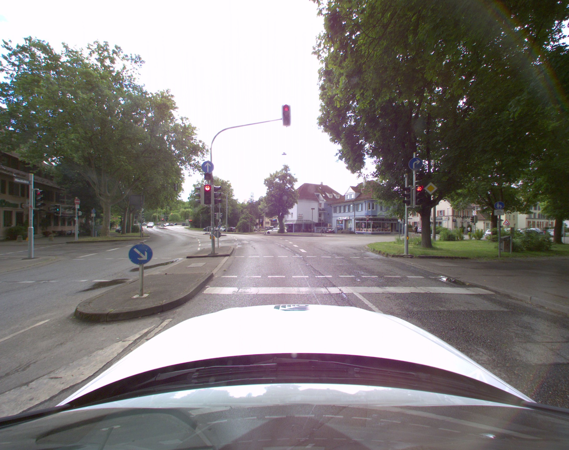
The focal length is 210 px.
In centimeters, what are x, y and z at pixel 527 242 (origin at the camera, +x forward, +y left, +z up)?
(1418, -1590, -120)

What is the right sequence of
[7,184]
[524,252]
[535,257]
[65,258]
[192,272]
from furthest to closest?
[7,184], [524,252], [535,257], [65,258], [192,272]

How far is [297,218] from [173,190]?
3057 centimetres

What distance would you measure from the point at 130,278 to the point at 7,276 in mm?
4213

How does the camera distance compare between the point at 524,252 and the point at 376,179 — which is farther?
the point at 376,179

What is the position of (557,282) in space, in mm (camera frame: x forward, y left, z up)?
(5817, -7362, -1570)

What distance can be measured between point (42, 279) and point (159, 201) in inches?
1510

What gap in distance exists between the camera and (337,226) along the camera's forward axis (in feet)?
174

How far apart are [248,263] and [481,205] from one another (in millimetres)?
29118

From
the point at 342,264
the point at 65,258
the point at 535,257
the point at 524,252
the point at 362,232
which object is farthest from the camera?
the point at 362,232

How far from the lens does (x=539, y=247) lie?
14.3m

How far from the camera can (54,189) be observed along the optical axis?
94.3 ft

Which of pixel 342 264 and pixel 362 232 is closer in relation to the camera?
pixel 342 264

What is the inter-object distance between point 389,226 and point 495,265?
128 ft

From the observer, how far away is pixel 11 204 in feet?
70.2

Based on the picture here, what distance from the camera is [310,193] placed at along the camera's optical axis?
199ft

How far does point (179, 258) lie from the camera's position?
10432 millimetres

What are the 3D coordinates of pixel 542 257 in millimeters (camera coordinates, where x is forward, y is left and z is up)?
(11229, -13372, -1768)

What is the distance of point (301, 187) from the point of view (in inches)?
2442

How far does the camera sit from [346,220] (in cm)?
5028

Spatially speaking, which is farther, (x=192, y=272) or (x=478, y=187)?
(x=478, y=187)

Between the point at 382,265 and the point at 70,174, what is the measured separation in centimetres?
3737

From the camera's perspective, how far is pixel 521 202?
76.3ft
